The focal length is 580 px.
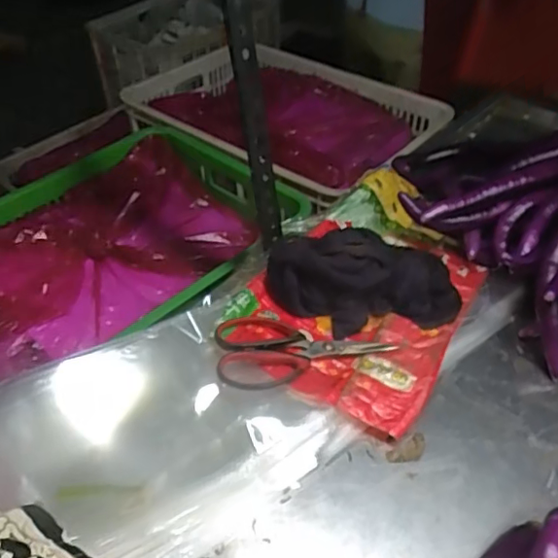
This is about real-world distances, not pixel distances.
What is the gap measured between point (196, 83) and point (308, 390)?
1.015 m

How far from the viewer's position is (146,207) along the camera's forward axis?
39.65 inches

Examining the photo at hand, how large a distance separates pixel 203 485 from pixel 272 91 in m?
0.996

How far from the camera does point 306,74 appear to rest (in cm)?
132.5

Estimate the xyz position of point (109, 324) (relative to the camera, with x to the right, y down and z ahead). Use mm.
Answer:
(-230, 61, 782)

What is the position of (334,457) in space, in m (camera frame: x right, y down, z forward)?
(0.052, 0.166, 0.536)

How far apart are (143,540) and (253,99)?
0.461m

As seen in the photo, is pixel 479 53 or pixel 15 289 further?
pixel 479 53

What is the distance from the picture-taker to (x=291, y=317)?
0.648 metres

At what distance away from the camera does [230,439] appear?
21.11 inches

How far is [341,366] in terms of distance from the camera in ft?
1.948

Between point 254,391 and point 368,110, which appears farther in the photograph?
point 368,110

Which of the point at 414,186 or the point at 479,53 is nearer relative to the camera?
the point at 414,186

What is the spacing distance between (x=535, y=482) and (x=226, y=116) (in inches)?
45.91

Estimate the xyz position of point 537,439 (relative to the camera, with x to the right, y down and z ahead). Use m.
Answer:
(0.245, 0.152, 0.546)

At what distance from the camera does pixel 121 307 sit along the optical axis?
2.636ft

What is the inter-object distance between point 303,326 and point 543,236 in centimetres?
27.5

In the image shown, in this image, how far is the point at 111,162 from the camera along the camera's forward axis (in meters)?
1.067

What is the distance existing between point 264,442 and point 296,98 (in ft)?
3.114

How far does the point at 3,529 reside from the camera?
10.43 inches

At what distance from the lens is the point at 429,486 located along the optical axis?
0.516 meters

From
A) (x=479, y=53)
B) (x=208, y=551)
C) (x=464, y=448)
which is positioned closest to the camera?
(x=208, y=551)

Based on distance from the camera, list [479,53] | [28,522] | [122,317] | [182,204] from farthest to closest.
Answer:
[479,53], [182,204], [122,317], [28,522]
